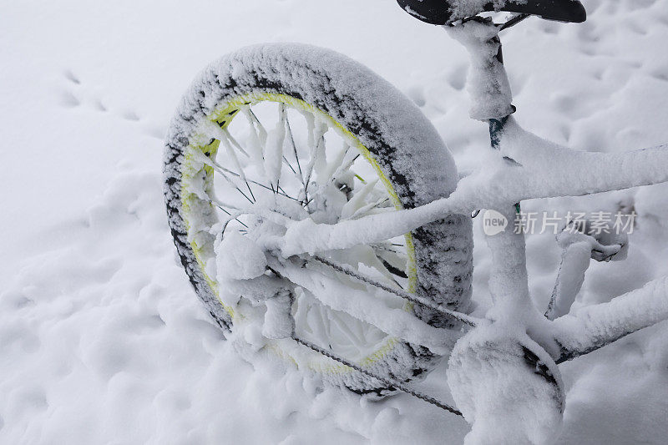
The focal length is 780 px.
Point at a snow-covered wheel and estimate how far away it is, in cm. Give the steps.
Location: (322, 179)
Edge pixels: (220, 59), (432, 367)
Size in pixels = √((432 − 220)² + (367 − 59)²) = 374 px
True size ≈ 66.5 cm
Distance = focal length × true size ÷ size in pixels = 780 × 66.5 ÷ 374 = 138.7 cm
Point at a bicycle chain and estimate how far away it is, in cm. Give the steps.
Location: (379, 378)
Edge pixels: (292, 338), (463, 415)
Size in pixels = √((463 − 292)² + (415 − 338)²) = 188 px
True size ≈ 31.4 cm
Distance = focal length × true size ÷ size in pixels = 780 × 31.4 ÷ 188 = 130.3 cm
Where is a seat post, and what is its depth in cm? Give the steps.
Location: (485, 74)
Edge pixels: (473, 19), (497, 146)
Size in pixels = √((497 − 473)² + (146 − 19)²) = 129 px
True size ≈ 17.7 cm
Distance = focal length × true size ÷ size in pixels = 780 × 17.7 ÷ 129 = 107.0 cm
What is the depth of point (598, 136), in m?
1.792
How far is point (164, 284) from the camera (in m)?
1.755
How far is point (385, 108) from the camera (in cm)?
117.0
